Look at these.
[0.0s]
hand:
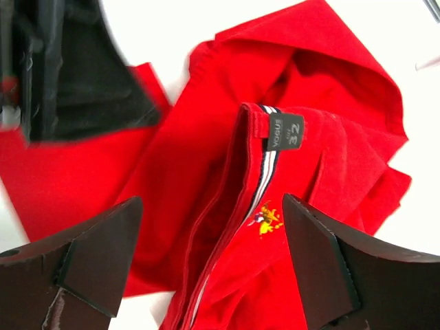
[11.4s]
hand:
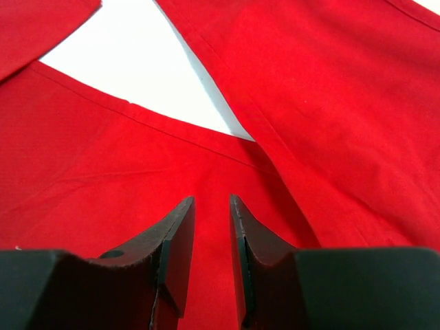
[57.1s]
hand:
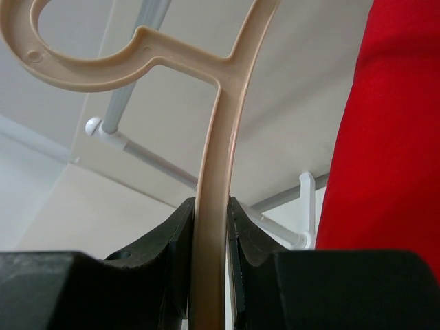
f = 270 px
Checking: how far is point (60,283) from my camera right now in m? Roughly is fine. 0.03
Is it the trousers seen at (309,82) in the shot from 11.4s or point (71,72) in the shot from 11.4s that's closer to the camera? trousers seen at (309,82) in the shot from 11.4s
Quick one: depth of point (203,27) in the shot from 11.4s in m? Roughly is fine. 0.33
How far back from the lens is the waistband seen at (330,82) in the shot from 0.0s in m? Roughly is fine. 0.30
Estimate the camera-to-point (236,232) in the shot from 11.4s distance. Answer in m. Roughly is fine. 0.09
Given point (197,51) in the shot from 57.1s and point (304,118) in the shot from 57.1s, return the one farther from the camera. point (304,118) in the shot from 57.1s
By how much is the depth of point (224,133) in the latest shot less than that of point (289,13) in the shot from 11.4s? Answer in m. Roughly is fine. 0.18
